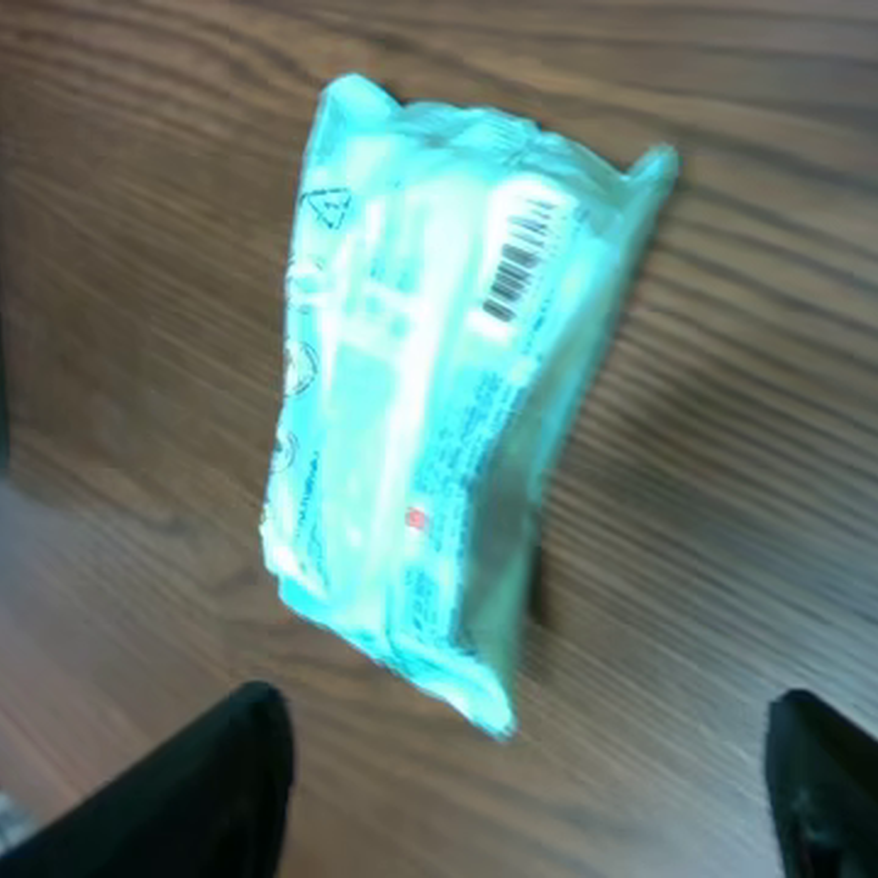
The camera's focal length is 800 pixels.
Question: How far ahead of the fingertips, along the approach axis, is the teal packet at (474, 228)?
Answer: approx. 84 millimeters

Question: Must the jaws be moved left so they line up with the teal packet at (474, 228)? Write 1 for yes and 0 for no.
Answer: 1

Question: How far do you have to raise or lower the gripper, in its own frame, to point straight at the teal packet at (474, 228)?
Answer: 44 millimeters up

